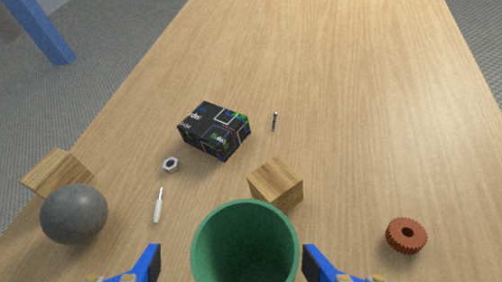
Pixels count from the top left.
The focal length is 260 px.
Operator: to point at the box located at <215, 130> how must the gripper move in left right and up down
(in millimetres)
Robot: 10 millimetres left, then 63 millimetres up.
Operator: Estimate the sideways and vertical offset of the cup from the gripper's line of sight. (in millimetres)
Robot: 17 millimetres right, then 42 millimetres down.
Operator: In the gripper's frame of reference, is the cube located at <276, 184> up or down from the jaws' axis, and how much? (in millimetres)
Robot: 17 millimetres up.
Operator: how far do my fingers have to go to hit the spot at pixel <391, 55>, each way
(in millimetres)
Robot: 248 millimetres right, then 169 millimetres up, then 252 millimetres forward.
